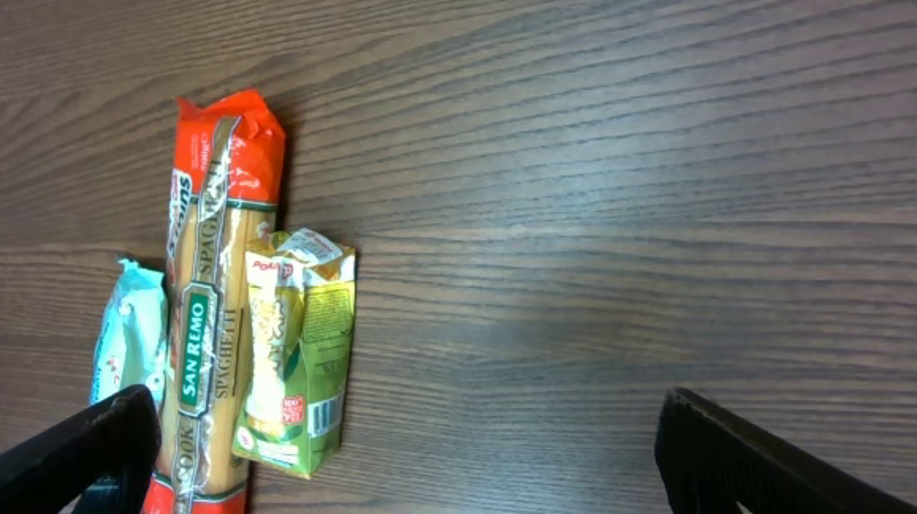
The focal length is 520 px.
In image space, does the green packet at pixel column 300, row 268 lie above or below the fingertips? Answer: above
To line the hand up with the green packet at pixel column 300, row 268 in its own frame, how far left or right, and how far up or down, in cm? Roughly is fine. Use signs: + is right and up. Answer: -6, -7
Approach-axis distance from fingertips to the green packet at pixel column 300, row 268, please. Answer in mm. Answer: 177
